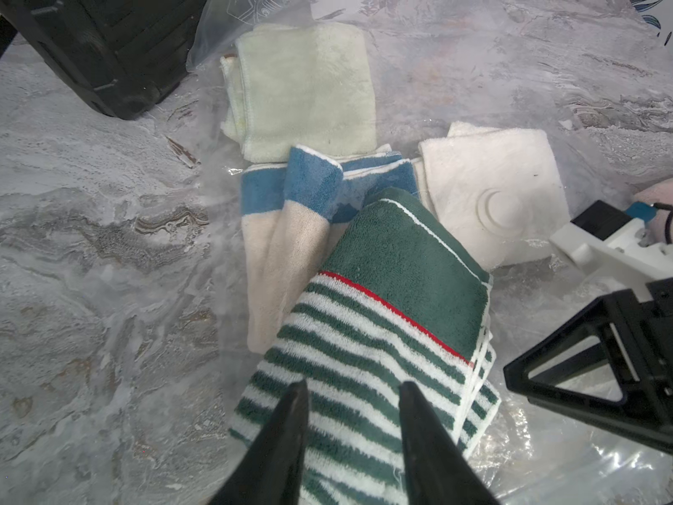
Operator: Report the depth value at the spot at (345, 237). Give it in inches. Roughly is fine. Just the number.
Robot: 9
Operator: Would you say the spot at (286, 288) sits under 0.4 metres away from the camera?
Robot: yes
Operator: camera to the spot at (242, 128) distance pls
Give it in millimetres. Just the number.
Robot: 342
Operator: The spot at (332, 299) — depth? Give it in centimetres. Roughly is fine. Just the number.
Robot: 19
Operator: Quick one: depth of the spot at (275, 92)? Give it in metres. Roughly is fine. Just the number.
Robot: 0.34
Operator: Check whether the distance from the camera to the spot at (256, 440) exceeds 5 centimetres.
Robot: yes
